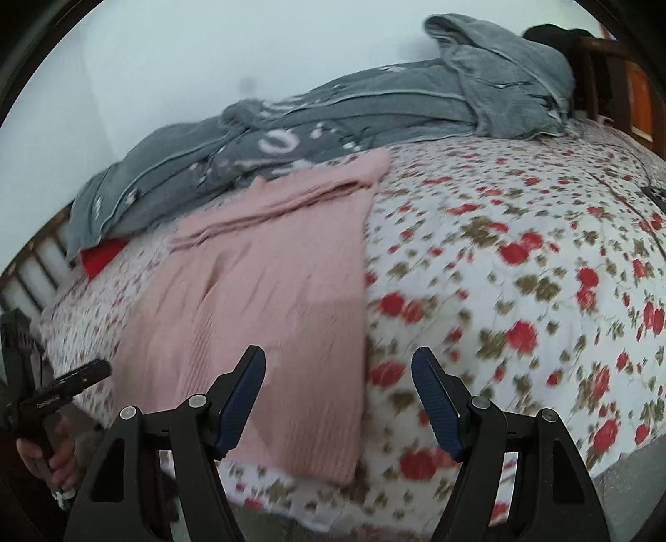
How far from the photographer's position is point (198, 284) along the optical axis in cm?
26.4

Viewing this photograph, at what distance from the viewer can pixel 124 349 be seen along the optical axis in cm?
23.8

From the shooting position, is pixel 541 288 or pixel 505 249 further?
pixel 505 249

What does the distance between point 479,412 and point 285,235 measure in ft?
0.86

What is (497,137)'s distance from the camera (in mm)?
408

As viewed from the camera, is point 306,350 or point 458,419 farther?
point 306,350

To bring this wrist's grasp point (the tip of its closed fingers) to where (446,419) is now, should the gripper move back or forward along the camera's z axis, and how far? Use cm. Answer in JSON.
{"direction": "back", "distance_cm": 5.8}

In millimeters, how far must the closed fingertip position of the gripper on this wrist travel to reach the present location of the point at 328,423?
44

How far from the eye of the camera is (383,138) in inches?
19.21

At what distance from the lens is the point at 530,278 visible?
0.13m

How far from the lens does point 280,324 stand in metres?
0.18

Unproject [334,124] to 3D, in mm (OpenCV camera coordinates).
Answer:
(-9, -349, 490)

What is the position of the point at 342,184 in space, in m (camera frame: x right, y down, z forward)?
(0.005, -0.122, 0.302)

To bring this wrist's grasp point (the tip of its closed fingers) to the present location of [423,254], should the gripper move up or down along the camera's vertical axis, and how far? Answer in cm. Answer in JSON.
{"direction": "up", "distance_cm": 5.7}

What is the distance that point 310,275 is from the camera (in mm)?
207

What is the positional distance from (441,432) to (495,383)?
6.7 centimetres

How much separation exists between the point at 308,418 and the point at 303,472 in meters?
0.04

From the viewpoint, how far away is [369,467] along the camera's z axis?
0.12 m

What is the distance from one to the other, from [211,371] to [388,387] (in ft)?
0.45

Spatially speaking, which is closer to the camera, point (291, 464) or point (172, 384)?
point (291, 464)

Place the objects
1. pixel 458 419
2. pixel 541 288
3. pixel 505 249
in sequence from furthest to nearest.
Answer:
pixel 505 249
pixel 541 288
pixel 458 419

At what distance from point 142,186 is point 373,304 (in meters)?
0.79

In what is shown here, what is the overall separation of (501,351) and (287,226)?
0.26 metres

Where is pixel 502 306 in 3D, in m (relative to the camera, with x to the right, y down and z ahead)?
(0.099, 0.014, 0.132)

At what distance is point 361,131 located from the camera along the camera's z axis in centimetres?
49.3

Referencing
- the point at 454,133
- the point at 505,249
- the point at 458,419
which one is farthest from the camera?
the point at 454,133

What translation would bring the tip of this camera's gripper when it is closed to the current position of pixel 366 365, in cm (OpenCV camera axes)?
(1.5, 1.1, 1.6)
